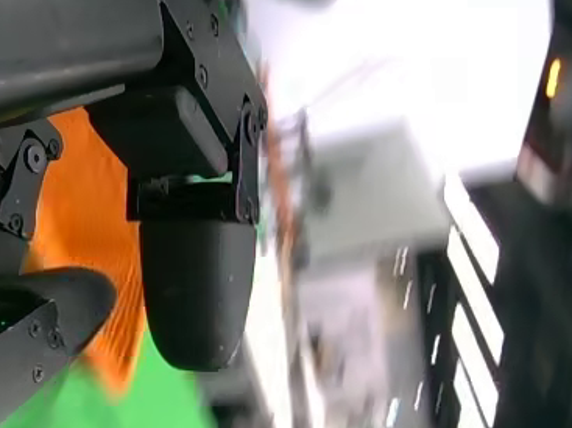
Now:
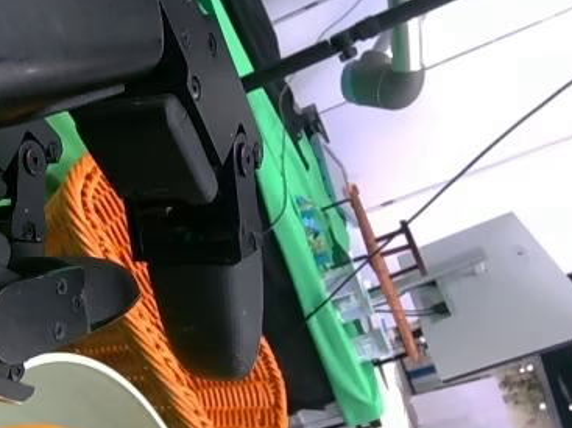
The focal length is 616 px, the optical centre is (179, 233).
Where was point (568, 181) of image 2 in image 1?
[461, 88]
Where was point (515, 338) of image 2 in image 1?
[383, 228]
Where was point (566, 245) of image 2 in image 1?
[449, 147]
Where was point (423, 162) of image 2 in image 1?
[334, 52]
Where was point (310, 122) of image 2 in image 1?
out of view
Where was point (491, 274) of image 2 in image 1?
[374, 168]
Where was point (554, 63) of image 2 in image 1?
out of view
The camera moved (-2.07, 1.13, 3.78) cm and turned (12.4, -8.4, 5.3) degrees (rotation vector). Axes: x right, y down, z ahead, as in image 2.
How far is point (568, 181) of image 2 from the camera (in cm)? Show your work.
In image 1: (461, 88)
Lens distortion: too large to triangulate
Depth by eye ≈ 209.0 cm
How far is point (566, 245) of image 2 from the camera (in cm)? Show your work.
In image 1: (449, 147)
Lens distortion: too large to triangulate
Depth by eye ≈ 225.1 cm
